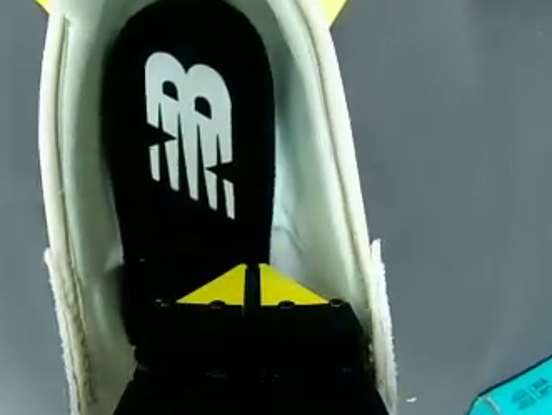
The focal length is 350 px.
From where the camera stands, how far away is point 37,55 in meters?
0.13

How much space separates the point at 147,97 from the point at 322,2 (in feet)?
0.24

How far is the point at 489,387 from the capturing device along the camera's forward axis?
246 mm

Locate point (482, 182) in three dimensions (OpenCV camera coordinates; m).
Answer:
(0.120, -0.009, 0.181)

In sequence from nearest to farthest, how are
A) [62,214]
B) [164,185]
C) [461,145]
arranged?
[62,214], [164,185], [461,145]

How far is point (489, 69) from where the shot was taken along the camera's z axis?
16.2cm

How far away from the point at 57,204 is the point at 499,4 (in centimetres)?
23.3

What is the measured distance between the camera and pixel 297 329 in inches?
3.43

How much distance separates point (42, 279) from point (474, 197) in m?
0.25

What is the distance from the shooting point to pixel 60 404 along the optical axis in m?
0.20

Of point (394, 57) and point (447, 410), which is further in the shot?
point (447, 410)

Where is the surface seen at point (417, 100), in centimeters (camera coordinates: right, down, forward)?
(7.2, -5.1, 16.2)

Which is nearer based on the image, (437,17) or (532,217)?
(437,17)

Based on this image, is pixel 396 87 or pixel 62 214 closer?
pixel 62 214

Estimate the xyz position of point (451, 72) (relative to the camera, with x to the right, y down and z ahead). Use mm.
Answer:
(94, -67, 160)

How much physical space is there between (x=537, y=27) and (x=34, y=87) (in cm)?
29.6

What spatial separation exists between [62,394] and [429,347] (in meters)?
0.26

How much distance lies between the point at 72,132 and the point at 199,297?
2.19 inches

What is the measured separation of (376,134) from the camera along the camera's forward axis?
164 millimetres

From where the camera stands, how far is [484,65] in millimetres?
161

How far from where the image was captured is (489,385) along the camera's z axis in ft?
0.81

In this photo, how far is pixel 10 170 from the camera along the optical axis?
0.15 metres

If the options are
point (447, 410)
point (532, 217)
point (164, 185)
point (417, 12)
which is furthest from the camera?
point (447, 410)
